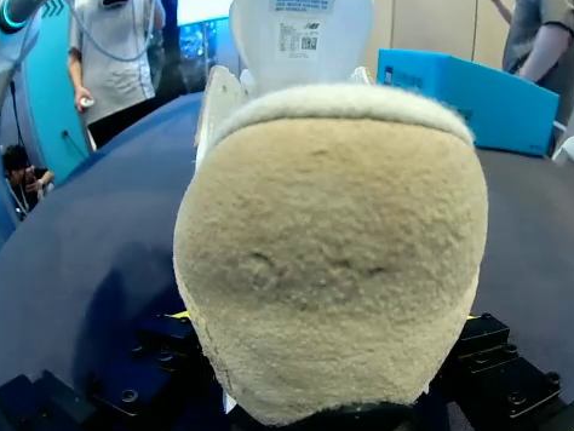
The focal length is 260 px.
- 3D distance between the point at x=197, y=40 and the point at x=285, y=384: 90 inches.
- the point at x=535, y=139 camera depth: 12 inches.
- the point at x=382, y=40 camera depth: 64 inches.
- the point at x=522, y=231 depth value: 6 inches.
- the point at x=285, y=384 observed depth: 2 inches.
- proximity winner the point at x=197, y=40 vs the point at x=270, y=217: The point at x=270, y=217.
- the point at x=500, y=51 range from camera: 52 inches.
